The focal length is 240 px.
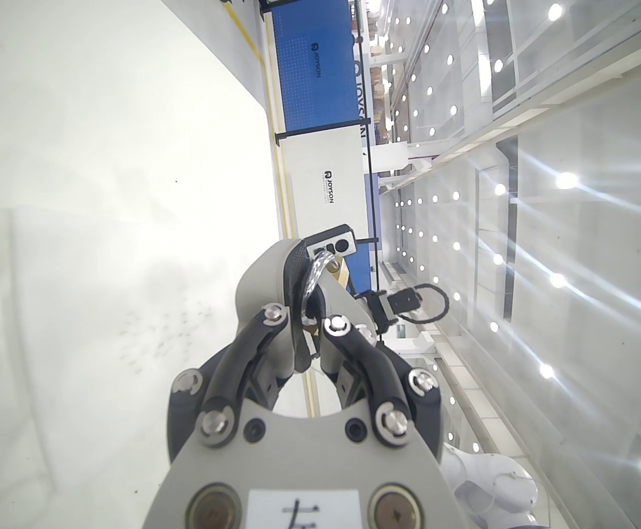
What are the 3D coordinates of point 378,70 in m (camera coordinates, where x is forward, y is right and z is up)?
(5.441, 1.569, 4.563)

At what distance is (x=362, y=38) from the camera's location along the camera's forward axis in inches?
94.28

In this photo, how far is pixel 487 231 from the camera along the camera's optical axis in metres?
4.584

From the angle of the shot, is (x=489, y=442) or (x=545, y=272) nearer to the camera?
(x=545, y=272)

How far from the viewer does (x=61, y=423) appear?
0.497ft

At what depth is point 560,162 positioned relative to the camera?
10.160ft

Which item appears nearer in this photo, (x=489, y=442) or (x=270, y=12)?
(x=270, y=12)

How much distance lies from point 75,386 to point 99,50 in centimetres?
27.5

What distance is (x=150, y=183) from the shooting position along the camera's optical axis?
24.4cm

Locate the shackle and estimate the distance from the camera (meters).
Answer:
[317, 278], 0.119 meters

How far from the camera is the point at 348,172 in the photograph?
2.693 m

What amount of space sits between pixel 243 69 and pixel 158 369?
2518mm

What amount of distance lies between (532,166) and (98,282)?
5171 mm

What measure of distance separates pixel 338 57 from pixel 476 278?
4.805 metres

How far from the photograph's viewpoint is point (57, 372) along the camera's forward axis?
0.153m

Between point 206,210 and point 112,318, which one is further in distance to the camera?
point 206,210

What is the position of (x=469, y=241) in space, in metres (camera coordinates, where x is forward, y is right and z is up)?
(5.035, 3.388, 0.498)

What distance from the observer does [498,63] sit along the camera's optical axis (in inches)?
134.53
